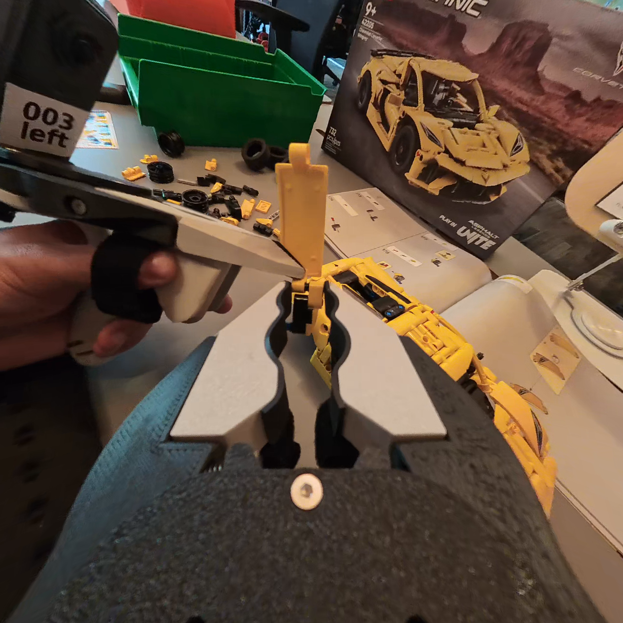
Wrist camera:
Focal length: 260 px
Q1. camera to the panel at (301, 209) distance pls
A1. In this image, the depth of the panel at (301, 209) is roughly 13.1 centimeters.

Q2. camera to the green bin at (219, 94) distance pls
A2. In this image, the depth of the green bin at (219, 94) is roughly 38.3 centimeters.

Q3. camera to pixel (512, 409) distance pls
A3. In this image, the depth of pixel (512, 409) is roughly 21.2 centimeters.

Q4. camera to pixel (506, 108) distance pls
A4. In this image, the depth of pixel (506, 108) is roughly 33.4 centimeters.

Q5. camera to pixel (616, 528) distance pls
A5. In this image, the depth of pixel (616, 528) is roughly 22.0 centimeters.

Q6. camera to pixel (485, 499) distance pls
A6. In this image, the depth of pixel (485, 499) is roughly 5.2 centimeters.

